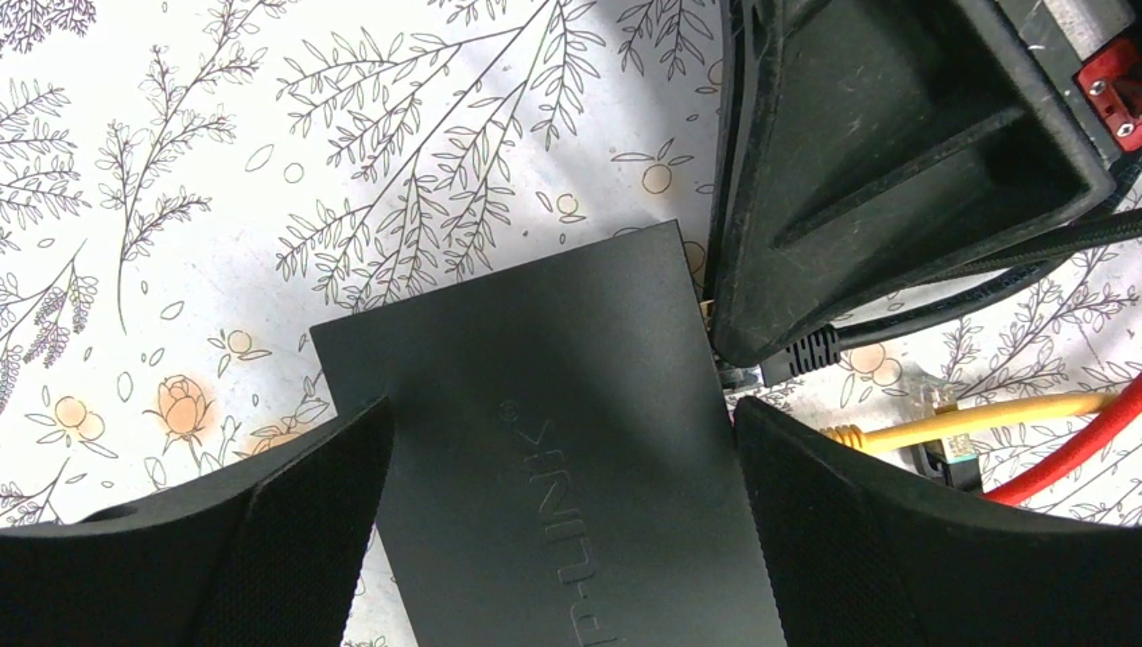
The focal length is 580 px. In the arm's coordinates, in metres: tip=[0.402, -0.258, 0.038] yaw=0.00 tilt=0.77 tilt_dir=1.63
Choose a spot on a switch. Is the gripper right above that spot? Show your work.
Switch: pixel (524, 351)
Spot straight below the gripper: (565, 402)
Gap right in the picture: about -0.010 m
Gap up in the picture: about 0.013 m
Picture right, in the arm's axes = (cos(yaw), sin(yaw)) = (cos(0.00), sin(0.00)) = (1.000, 0.000)
Picture up, in the arm's axes = (-sin(yaw), cos(yaw)) = (0.000, 1.000)
Move = gap right * picture right + gap up * picture up = -0.010 * (1.000, 0.000) + 0.013 * (0.000, 1.000) = (-0.010, 0.013) m
Goal = tip + move = (0.402, -0.258) + (-0.010, 0.013) = (0.392, -0.245) m
Length of the move = sqrt((-0.010)^2 + 0.013^2) = 0.016 m
Lined up (within 0.02 m)? 0.016 < 0.02, so yes
